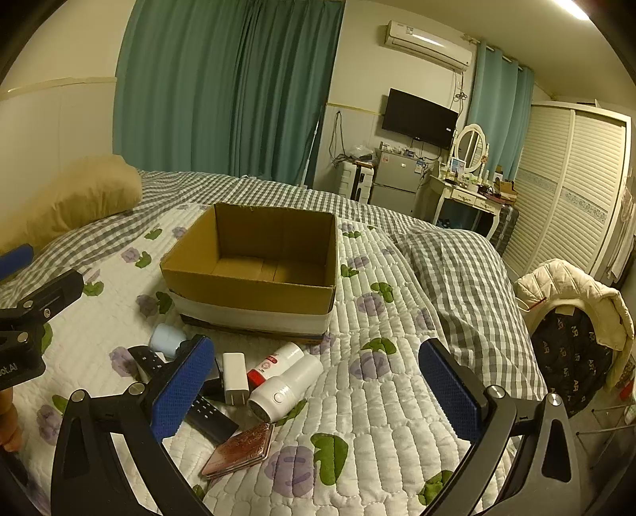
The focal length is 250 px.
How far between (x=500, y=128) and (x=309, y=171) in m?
2.070

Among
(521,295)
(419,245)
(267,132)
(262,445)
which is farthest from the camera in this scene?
(267,132)

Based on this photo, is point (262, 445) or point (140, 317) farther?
point (140, 317)

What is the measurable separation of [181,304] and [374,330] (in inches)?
10.11

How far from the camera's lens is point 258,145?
6.851 feet

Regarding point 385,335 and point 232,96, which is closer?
point 385,335

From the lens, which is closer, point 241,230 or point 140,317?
point 140,317

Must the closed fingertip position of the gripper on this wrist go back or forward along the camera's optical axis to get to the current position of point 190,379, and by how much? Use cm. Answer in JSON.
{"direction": "back", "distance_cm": 5.1}

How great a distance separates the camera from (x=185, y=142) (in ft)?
4.540

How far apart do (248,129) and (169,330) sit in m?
2.270

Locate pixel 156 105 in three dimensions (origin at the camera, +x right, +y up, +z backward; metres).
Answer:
(-0.913, 0.903, -0.925)

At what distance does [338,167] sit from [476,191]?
133.0cm

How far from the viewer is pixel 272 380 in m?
0.237

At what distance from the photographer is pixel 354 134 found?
1.990 m

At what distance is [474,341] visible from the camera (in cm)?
23.9

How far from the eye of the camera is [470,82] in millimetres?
1526

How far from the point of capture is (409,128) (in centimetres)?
186.9

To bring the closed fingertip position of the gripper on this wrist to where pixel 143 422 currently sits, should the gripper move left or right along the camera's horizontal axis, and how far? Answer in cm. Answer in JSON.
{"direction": "left", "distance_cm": 5.2}

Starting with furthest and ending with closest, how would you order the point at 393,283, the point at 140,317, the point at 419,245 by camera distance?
the point at 419,245 → the point at 393,283 → the point at 140,317

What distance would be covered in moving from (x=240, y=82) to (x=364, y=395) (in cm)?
246.1

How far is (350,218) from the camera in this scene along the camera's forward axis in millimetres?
646

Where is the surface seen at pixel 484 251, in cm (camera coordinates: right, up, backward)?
(31.8, 2.6, -38.7)

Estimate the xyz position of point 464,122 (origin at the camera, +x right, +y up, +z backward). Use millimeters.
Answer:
(1431, 1389, -1759)

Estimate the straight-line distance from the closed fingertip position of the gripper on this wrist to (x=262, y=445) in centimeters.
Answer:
12.5

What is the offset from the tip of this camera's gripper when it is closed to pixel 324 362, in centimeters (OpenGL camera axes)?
(0.7, -8.8, -16.8)

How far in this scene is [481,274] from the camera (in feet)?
1.097

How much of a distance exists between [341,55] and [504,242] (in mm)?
2395
